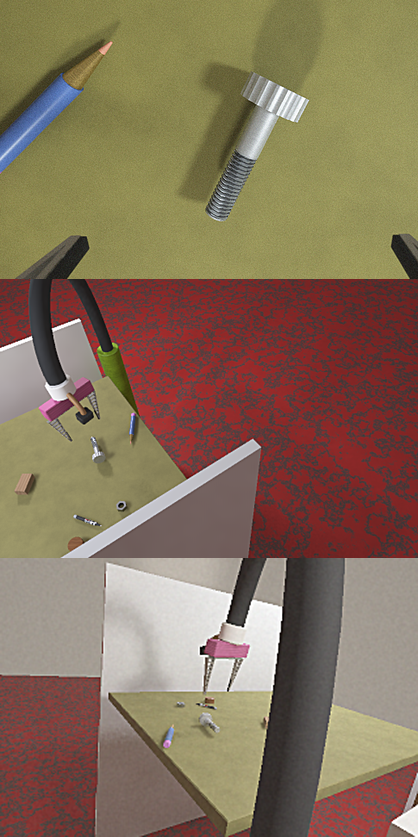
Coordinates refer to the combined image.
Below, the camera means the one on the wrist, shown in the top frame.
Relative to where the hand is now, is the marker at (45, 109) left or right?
left

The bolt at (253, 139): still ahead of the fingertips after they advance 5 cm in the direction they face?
yes

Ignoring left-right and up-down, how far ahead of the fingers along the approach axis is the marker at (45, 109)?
3.9 in

